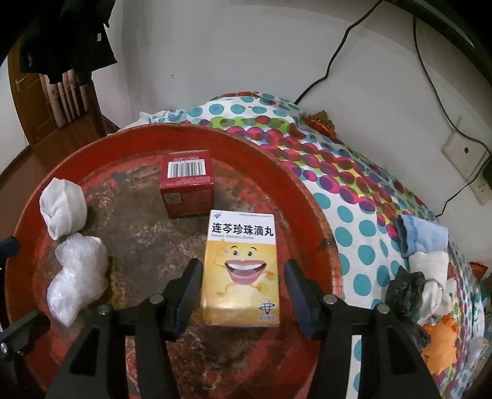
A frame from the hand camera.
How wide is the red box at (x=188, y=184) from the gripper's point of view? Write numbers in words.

four centimetres

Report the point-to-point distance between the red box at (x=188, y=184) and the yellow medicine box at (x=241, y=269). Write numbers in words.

eight centimetres

